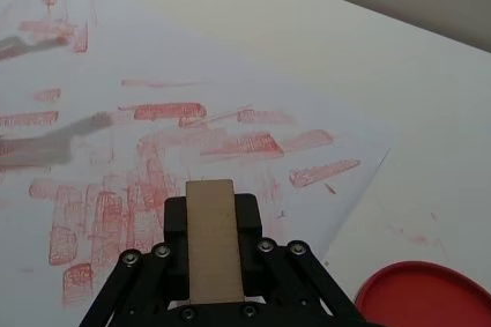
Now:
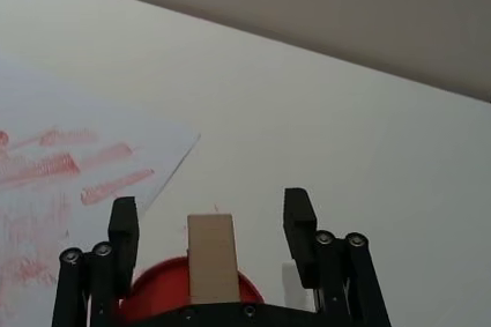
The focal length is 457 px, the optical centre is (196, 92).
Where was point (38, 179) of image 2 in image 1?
[243, 155]
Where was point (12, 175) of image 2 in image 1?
[216, 147]
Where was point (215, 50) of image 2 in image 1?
[402, 44]
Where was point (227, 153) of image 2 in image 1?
[433, 153]
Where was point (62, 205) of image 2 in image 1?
[272, 184]
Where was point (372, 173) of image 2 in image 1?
out of view
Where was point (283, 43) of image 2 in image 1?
[478, 44]
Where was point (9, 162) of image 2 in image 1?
[212, 134]
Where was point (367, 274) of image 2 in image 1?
on the gripper
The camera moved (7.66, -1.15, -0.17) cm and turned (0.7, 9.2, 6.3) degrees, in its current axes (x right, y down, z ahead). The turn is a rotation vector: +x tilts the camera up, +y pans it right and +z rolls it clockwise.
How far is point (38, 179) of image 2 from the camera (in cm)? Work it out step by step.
In image 1: (243, 155)
Lens distortion: small
With the camera's turn undone = (243, 155) rotated by (-0.7, -9.2, -6.3) degrees = (177, 159)
Parallax in x = 177 - 38 = 139 px
Pixels from centre = 177 - 196 = -19 px
Depth = (focal length * move right - pixels from centre * move ahead) / parallax = (457 * 7.66 - (-19) * (-0.17)) / 139 = (3500.62 - 3.23) / 139 = 3497.39 / 139 = 25.2 cm
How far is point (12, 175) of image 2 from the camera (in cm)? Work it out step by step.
In image 1: (216, 147)
Lens distortion: small
With the camera's turn undone = (216, 147) rotated by (-0.7, -9.2, -6.3) degrees = (149, 154)
Parallax in x = 149 - 12 = 137 px
Pixels from centre = 149 - 196 = -47 px
Depth = (focal length * move right - pixels from centre * move ahead) / parallax = (457 * 7.66 - (-47) * (-0.17)) / 137 = (3500.62 - 7.99) / 137 = 3492.63 / 137 = 25.5 cm
